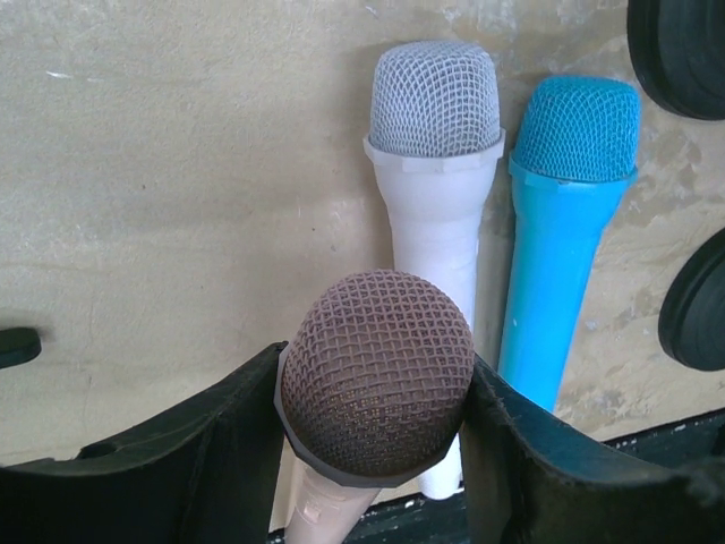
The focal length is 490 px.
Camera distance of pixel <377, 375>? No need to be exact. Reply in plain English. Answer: 10 centimetres or so.
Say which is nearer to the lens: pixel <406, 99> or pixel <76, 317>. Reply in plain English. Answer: Pixel <406, 99>.
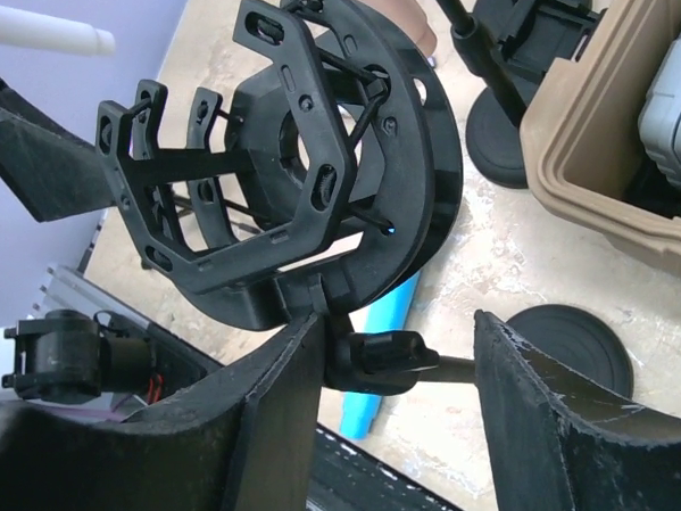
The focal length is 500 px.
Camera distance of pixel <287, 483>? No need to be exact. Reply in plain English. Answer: 11 centimetres or so.
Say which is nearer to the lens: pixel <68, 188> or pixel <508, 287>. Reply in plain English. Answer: Pixel <68, 188>.
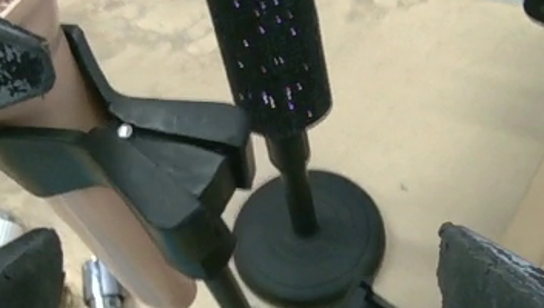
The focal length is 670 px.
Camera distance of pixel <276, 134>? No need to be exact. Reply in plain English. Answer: 27 centimetres or so.
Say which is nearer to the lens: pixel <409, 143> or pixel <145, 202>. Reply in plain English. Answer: Pixel <145, 202>.
